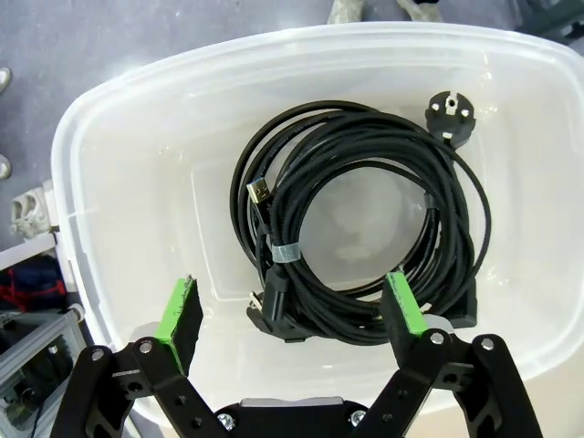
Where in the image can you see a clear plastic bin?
(119,155)

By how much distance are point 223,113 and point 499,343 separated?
0.216 m

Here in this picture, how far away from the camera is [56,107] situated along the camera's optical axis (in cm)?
112.1

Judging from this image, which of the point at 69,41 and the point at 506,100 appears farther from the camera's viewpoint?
the point at 69,41

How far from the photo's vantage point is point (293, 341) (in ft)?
0.748

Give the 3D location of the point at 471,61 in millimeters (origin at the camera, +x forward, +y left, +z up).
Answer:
(162, -108, 98)

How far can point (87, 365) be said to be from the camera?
8.4cm

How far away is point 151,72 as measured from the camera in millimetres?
138

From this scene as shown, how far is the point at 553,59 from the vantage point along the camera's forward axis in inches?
5.25

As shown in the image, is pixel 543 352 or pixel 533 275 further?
pixel 533 275

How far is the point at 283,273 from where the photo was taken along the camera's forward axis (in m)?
0.202

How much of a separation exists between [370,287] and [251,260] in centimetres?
9.2

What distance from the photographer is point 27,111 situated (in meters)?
1.129

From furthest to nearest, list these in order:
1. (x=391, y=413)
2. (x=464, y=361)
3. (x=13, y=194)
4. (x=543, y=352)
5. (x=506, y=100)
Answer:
(x=13, y=194)
(x=506, y=100)
(x=543, y=352)
(x=464, y=361)
(x=391, y=413)

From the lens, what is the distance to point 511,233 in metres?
0.244

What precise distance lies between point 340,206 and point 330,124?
0.069 metres

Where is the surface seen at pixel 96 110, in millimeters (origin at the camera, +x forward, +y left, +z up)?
(146, 103, 60)

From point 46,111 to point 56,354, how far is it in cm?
106.0
